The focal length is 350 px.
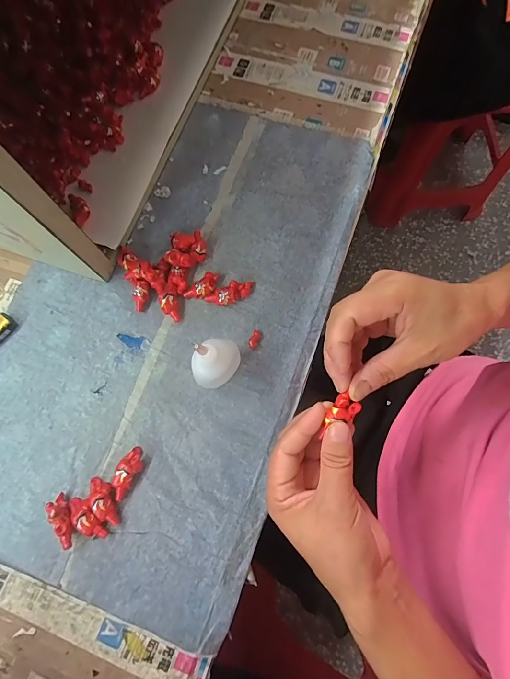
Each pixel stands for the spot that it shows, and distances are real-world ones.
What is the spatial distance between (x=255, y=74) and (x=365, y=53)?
0.432 ft

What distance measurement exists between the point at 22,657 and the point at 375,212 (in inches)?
48.19

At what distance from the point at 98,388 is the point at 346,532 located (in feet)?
0.80

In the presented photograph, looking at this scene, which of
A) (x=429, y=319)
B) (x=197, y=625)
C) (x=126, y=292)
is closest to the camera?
(x=429, y=319)

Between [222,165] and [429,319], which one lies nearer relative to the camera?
[429,319]

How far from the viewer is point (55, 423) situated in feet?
1.06

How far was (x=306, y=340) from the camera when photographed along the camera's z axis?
0.34 m

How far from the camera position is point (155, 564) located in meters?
0.29

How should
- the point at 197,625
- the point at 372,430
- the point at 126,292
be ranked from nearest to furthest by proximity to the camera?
the point at 197,625 < the point at 126,292 < the point at 372,430

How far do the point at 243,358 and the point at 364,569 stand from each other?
186 millimetres

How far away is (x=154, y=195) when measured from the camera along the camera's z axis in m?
0.38

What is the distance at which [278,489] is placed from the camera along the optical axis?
255 mm

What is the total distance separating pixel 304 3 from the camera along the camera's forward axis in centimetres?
44.2

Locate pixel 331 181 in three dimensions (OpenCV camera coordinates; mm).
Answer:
(82, -168, 374)

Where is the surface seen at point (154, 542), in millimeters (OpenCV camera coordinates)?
(-84, 169, 293)

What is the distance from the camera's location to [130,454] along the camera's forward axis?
303 millimetres

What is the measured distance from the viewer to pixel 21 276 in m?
0.36

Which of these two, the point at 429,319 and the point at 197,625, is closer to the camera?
the point at 429,319

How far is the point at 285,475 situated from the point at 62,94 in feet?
1.49

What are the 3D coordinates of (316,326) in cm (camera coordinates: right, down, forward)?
(5.9, -1.3, 34.0)

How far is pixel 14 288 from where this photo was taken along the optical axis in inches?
14.16

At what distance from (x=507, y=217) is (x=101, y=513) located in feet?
4.46

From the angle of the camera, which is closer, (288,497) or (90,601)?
(288,497)
